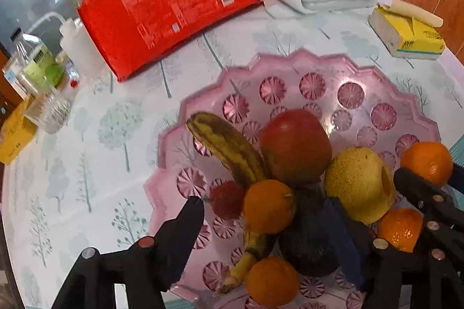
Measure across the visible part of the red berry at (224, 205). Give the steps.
Actual span ≈ 3.4 cm
Opposite edges: (221, 219), (230, 180)
Apparent span = √((230 − 221)² + (219 − 180)²) = 40 px
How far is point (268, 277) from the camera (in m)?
0.13
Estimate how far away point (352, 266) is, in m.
0.07
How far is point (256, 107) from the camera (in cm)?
21.8
